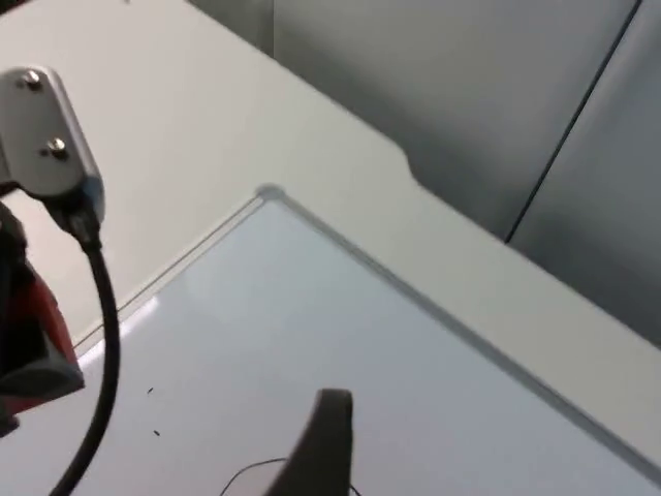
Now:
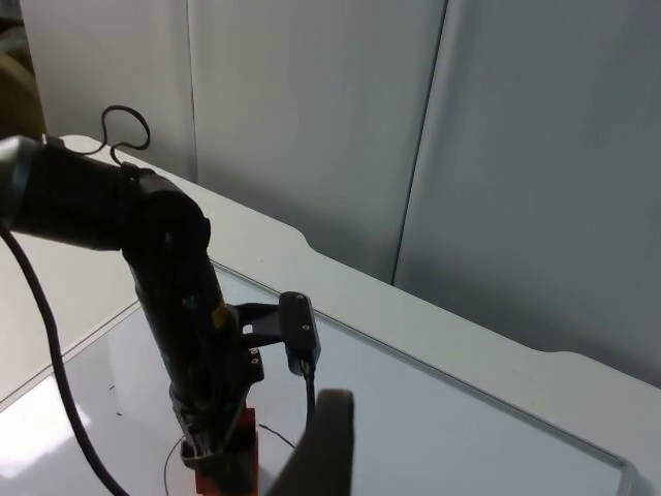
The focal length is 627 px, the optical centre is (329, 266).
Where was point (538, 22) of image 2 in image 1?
out of view
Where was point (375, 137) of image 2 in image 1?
[536, 46]
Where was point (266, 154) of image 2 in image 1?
[370, 39]
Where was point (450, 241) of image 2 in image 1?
[615, 205]
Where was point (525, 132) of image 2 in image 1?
out of view
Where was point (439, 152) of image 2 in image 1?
[634, 86]
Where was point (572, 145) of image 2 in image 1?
out of view
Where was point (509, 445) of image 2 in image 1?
out of view
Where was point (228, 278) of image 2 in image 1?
[306, 225]
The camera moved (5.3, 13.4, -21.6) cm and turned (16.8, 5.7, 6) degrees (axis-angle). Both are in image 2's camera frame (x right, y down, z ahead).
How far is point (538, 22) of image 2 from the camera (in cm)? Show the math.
Same point in image 1: out of view, so can't triangulate
Depth ~ 65.3 cm
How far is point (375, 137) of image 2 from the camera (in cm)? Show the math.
Same point in image 1: (536, 46)
Lens distortion: small
With the camera's turn undone = (536, 46) rotated by (-16.8, -5.7, -6) degrees = (446, 226)
Parallax in y = 226 - 137 = 89 px
Pixels from centre = 226 - 266 = -40 px
Depth = (focal length * move down - pixels from centre * move ahead) / parallax = (627 * 13.4 - (-40) * (-21.6)) / 89 = (8401.8 - 864) / 89 = 7537.8 / 89 = 84.7 cm
